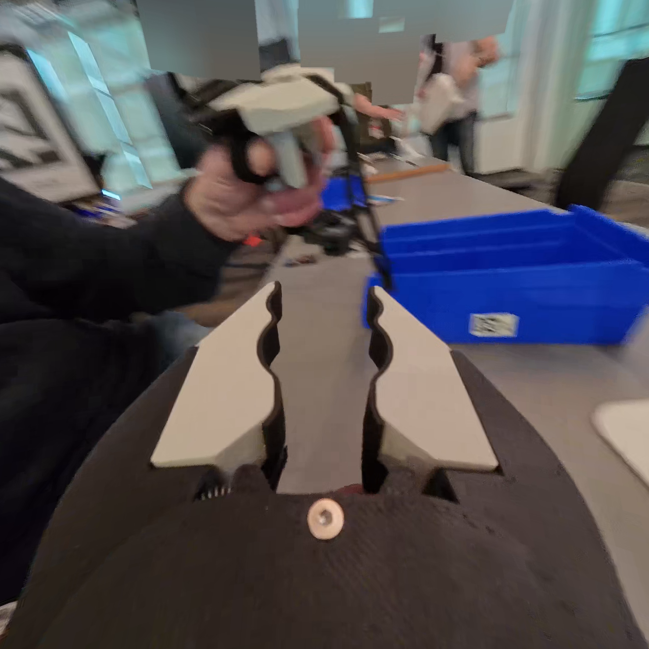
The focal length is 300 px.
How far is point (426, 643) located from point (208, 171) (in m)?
0.284

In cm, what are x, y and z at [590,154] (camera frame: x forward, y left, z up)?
(97.3, -88.8, 57.1)

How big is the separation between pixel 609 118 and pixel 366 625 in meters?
1.444

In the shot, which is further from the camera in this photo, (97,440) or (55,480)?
(97,440)

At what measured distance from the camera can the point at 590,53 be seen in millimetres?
3653

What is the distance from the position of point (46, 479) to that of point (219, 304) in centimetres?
220.1

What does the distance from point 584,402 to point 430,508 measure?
1.026 ft

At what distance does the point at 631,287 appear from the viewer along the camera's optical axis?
279mm

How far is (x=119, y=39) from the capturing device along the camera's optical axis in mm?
3902

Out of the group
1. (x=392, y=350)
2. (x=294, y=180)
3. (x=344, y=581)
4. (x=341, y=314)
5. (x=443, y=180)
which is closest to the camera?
(x=344, y=581)

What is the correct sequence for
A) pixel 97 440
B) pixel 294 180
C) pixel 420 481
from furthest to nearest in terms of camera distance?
pixel 97 440 > pixel 294 180 > pixel 420 481

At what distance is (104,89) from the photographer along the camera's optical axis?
420.8cm

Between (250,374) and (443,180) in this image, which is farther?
(443,180)

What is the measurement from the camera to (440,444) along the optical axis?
0.218ft

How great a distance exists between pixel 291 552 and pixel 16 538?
0.367m

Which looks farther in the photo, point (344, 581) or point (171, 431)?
point (171, 431)

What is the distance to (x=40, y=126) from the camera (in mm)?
652

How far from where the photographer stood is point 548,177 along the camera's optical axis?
3833 millimetres

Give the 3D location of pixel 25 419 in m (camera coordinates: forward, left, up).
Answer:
(0.265, 0.266, -0.084)

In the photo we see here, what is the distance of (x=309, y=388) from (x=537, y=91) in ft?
18.349

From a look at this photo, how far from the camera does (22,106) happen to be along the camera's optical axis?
62.7 cm

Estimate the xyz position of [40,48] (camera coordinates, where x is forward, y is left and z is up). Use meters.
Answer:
(3.794, 3.768, 3.655)

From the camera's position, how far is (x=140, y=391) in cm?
38.5
